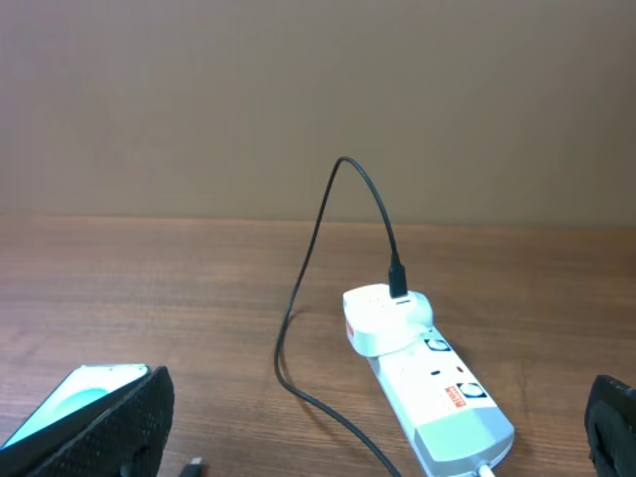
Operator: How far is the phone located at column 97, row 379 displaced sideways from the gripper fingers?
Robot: Estimate: 23.3 centimeters left.
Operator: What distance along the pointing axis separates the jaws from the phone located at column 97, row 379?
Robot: Looks like 19.5 centimeters.
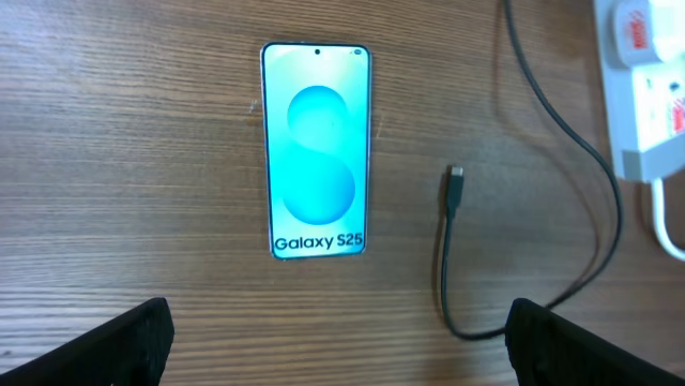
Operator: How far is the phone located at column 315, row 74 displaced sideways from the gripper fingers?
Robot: Estimate: 1.7 centimeters left.
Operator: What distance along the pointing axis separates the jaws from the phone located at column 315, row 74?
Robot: Looks like 16.2 centimeters.
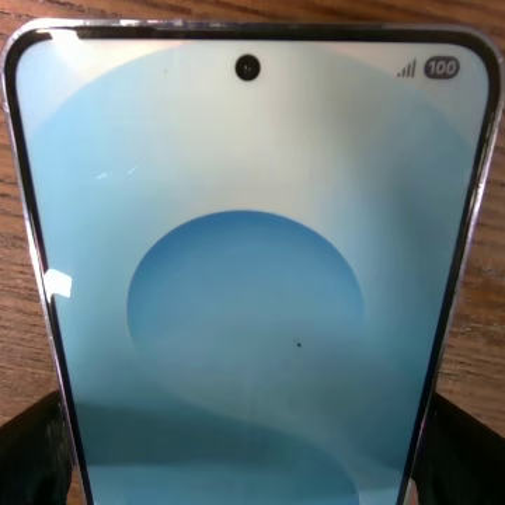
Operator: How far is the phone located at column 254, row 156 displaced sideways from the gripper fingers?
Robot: Estimate: 0.2 centimeters right.
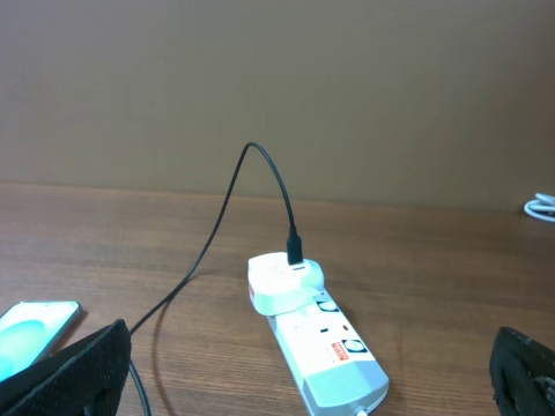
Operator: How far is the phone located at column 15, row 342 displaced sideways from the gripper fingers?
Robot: Estimate: 26.0 centimeters left.
